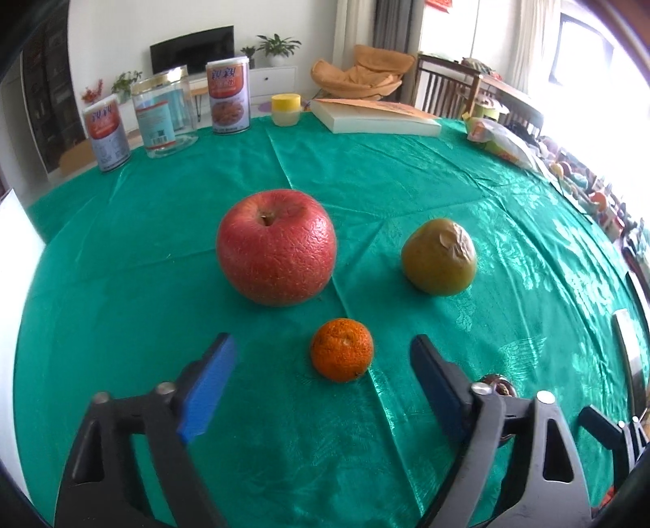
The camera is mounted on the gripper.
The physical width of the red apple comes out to 60 millimetres.
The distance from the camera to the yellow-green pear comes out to 130 millimetres.
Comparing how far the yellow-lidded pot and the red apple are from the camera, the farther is the yellow-lidded pot.
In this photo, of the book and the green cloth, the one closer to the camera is the green cloth.
